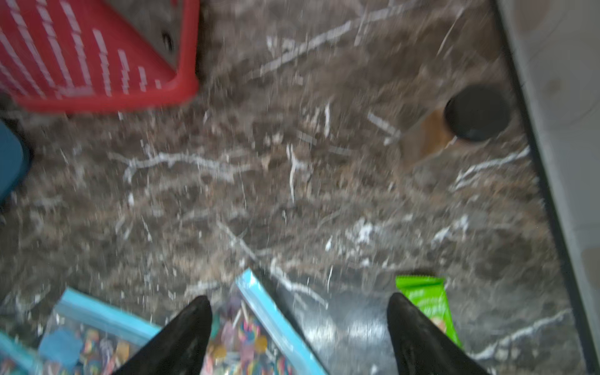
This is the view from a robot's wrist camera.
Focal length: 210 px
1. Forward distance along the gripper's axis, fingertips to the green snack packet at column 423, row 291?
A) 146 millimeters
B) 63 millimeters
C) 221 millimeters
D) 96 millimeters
D)
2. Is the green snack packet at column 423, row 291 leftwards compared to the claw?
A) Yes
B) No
B)
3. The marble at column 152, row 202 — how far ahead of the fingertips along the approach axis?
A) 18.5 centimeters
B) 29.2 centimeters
A)
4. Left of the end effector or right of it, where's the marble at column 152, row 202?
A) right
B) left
B)
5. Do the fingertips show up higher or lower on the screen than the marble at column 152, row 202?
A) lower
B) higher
A)
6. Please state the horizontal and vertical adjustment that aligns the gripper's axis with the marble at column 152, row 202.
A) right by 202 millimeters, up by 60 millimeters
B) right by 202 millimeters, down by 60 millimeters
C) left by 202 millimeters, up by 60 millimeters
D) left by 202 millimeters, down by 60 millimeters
D)
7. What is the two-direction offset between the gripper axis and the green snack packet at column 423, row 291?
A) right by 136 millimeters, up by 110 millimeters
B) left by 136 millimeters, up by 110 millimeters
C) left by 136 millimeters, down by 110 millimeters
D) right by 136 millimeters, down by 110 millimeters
D)
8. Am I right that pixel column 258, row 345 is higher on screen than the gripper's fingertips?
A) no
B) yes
A)
